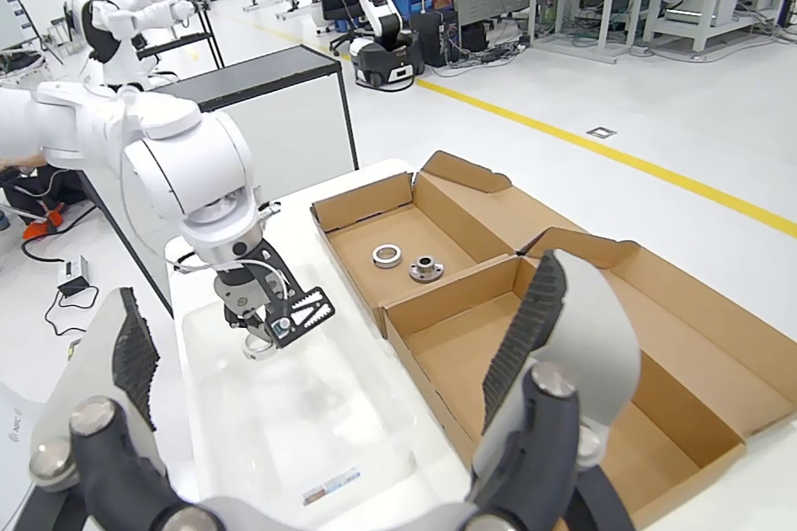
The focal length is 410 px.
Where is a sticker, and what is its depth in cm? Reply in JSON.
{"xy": [345, 478], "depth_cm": 44.4}
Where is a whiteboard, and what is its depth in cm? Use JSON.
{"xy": [4, 24], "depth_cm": 405.7}
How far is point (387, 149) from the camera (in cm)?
276.9
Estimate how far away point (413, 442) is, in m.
0.460
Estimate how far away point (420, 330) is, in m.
0.580
